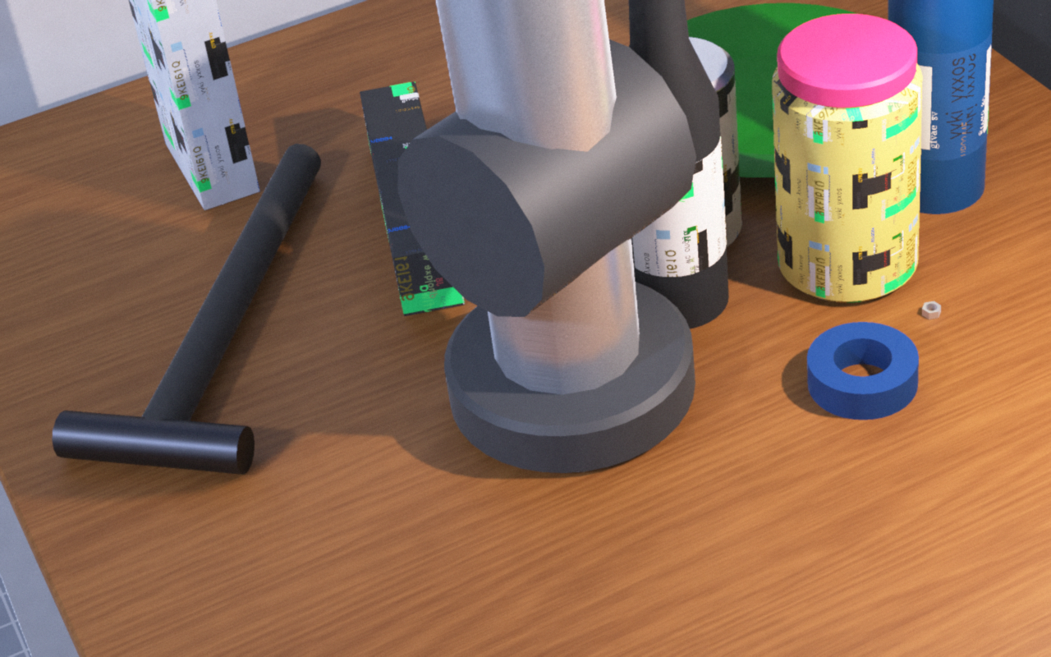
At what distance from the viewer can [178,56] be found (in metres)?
1.271

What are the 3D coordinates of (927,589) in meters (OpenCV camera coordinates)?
(0.200, 0.130, 1.029)

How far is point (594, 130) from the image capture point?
3.358 feet

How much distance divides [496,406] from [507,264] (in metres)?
0.108

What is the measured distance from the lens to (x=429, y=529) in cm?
109.7

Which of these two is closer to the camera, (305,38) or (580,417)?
(580,417)

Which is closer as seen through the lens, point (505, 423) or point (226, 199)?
point (505, 423)

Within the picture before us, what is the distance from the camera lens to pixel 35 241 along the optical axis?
1337 mm

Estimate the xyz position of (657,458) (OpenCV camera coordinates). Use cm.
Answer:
(7.1, 7.1, 112.1)

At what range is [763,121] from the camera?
4.421 ft

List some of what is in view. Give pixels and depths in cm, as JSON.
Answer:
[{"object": "nut", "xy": [931, 310], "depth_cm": 119.2}]

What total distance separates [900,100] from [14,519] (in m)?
0.910

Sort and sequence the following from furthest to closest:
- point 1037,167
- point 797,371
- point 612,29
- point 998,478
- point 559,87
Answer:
point 612,29
point 1037,167
point 797,371
point 998,478
point 559,87

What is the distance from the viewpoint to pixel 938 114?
3.983ft

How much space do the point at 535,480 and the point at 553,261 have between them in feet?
0.503

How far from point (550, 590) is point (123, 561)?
23.2cm

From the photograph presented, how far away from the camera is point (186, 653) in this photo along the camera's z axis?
41.24 inches

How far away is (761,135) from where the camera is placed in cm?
133.6
